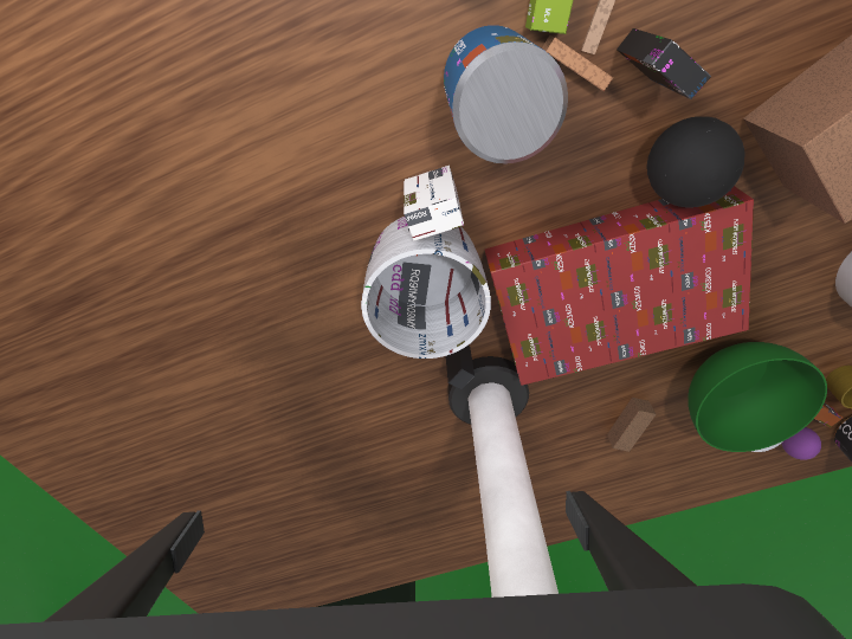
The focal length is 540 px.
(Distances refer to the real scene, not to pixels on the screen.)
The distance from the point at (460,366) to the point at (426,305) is 7.0cm.
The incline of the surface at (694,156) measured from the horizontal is 37°.
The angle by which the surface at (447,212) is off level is 0°.
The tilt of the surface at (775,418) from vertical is 16°.
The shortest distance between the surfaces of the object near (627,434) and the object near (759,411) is 3.5cm.
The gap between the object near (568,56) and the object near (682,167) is 6.0cm.
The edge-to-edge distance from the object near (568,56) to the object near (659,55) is 1.7cm.
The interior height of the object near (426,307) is 7.6cm.
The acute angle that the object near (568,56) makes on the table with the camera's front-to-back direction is 58°.
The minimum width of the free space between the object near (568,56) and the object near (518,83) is 0.7cm.
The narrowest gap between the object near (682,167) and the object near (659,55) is 3.1cm.
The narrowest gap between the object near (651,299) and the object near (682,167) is 0.6cm.
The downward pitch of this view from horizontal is 56°.
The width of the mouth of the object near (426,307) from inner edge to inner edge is 10.0cm.
